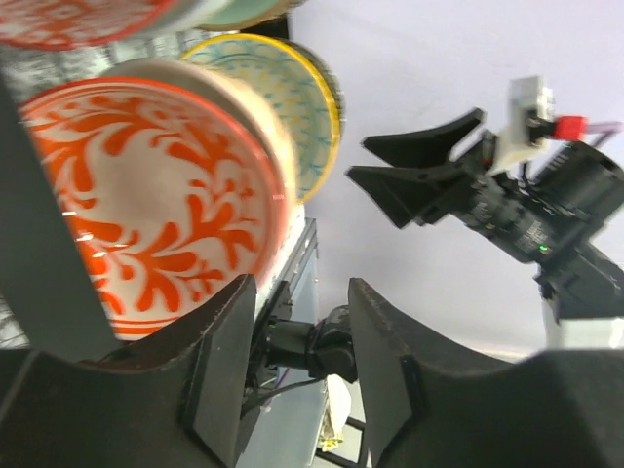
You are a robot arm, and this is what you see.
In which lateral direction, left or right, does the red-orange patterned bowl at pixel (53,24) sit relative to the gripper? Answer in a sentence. To line up with the red-orange patterned bowl at pixel (53,24), the gripper must shift left.
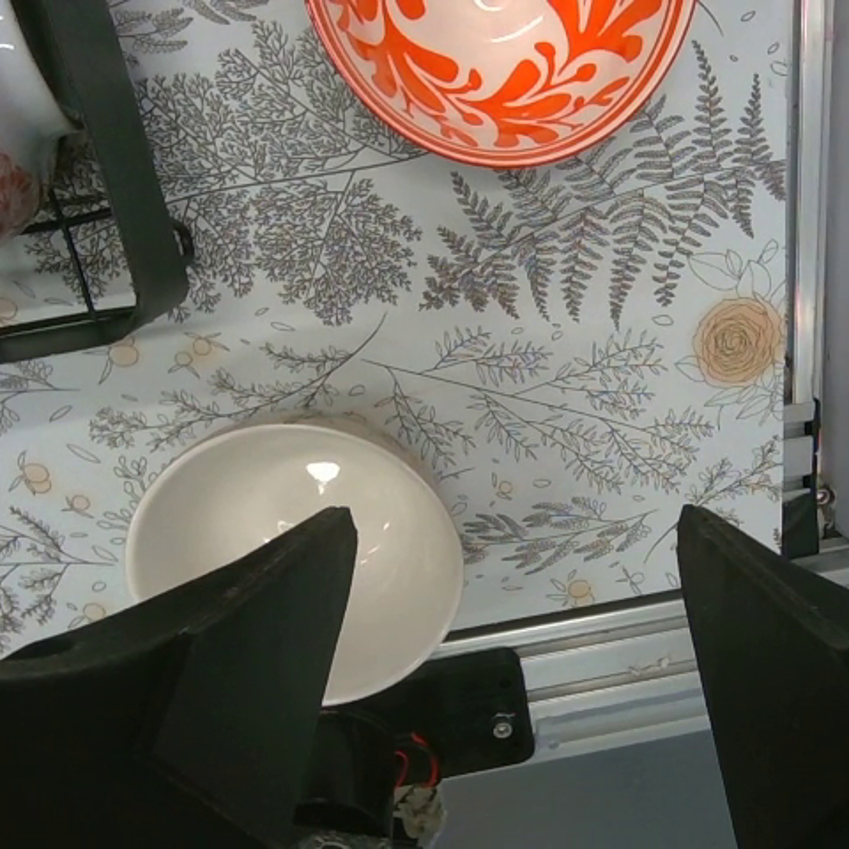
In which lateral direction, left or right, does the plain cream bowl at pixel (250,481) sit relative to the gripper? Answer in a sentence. To line up with the plain cream bowl at pixel (250,481), the gripper must shift left.
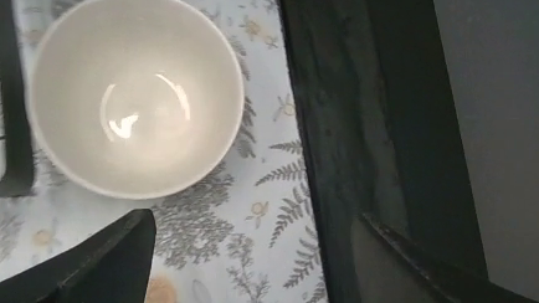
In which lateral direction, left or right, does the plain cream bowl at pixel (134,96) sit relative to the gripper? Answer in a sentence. To line up with the plain cream bowl at pixel (134,96), the gripper must shift left.
